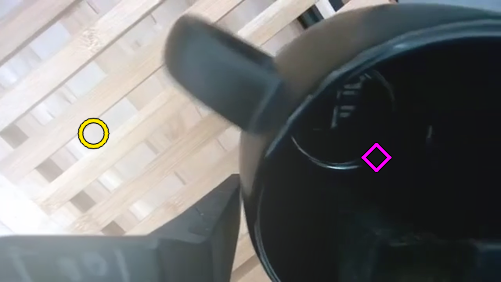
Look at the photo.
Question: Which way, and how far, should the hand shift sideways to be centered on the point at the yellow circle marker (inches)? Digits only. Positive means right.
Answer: -4.4

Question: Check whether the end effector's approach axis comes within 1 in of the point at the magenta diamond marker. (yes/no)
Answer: No.

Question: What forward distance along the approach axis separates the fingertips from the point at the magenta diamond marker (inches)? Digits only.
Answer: 1.2

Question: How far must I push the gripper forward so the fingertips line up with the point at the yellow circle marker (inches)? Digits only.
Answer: 2.1

